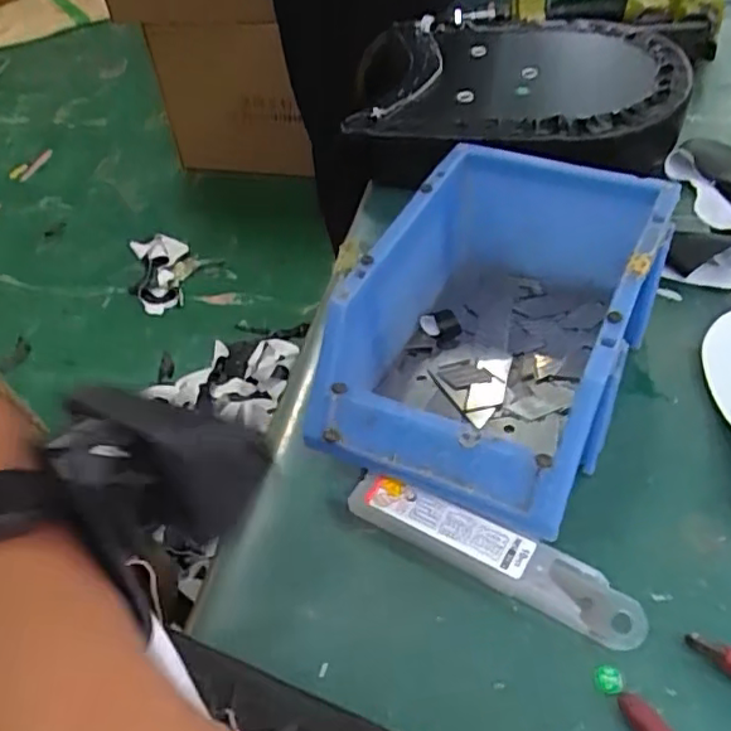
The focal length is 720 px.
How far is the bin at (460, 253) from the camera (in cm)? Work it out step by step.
Edges: (544, 160), (422, 489)
True size ≈ 17.0 cm
Size in pixels = √((544 - 422)² + (489 - 160)²) = 351 px
Distance from the camera = focal length · true size / size in pixels = 720 · 17.0 / 351 = 34.9 cm
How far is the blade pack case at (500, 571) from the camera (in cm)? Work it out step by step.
Edges: (357, 482), (647, 634)
True size ≈ 13.7 cm
Size in pixels = √((647 - 357)² + (634 - 482)²) = 327 px
Distance from the camera = focal length · true size / size in pixels = 720 · 13.7 / 327 = 30.2 cm
